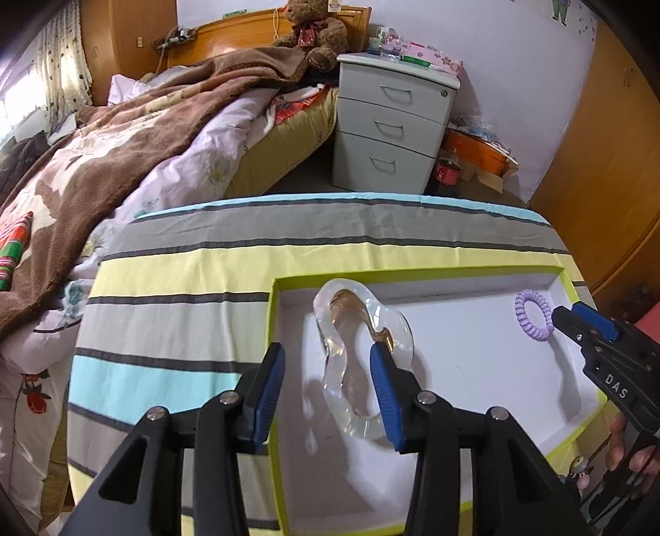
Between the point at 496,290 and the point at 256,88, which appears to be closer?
the point at 496,290

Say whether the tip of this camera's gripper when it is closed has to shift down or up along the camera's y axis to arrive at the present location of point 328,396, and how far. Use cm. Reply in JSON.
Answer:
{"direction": "down", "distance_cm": 1.8}

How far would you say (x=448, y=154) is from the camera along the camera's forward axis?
2.833 ft

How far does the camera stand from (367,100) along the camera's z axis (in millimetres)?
685

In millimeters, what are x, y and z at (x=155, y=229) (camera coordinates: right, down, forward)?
(-174, -56, 213)

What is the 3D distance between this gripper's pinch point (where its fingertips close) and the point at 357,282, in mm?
44

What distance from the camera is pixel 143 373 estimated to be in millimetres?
138

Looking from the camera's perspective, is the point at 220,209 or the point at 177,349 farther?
the point at 220,209

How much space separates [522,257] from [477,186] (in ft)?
3.06

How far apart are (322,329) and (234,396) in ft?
0.21

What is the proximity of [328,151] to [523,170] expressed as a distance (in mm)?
1028

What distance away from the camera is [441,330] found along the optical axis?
16.7 cm

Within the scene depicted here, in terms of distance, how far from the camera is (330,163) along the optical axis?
104.4 cm

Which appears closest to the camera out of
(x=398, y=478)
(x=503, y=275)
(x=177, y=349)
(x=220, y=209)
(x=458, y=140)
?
(x=398, y=478)

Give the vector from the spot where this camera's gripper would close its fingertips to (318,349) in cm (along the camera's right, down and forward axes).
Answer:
(-0.5, 0.7, 2.7)

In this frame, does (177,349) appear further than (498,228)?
No

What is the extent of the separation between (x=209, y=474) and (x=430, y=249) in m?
0.22

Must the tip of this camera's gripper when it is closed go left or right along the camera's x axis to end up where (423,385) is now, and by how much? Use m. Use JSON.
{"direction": "right", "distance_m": 0.063}

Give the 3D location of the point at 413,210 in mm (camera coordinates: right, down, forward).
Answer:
(89, -74, 239)

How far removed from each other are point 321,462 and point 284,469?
0.071ft

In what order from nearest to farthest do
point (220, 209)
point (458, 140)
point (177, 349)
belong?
point (177, 349) < point (220, 209) < point (458, 140)

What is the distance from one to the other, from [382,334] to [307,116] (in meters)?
0.79

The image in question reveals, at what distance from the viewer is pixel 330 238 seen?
0.21 metres

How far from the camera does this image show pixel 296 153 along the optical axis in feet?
2.34

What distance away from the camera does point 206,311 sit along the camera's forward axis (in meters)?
0.17

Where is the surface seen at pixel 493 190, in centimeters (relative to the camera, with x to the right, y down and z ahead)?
(74.6, -41.7, 89.4)

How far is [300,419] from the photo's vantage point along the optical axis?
132 mm
